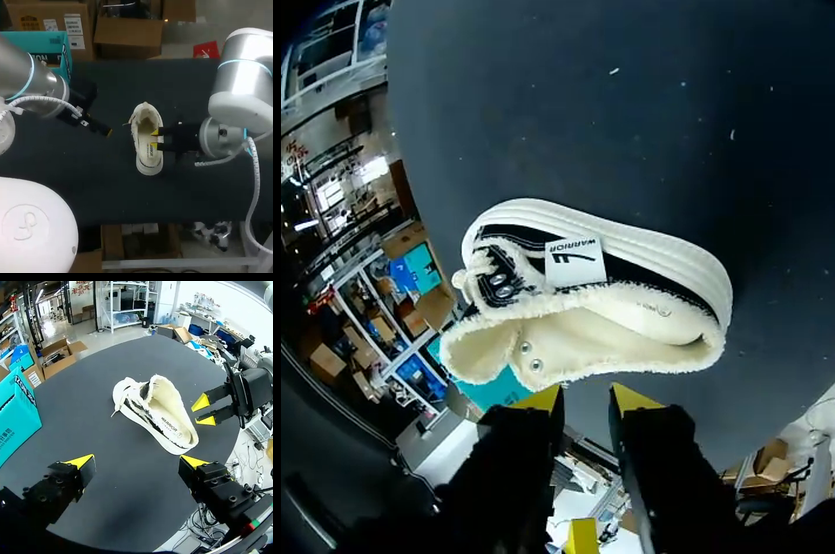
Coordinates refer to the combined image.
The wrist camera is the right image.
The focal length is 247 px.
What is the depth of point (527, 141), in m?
0.17
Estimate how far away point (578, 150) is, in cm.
15.0
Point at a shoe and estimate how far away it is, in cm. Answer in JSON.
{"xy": [590, 296], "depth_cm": 12.7}
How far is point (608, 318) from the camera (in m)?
0.20
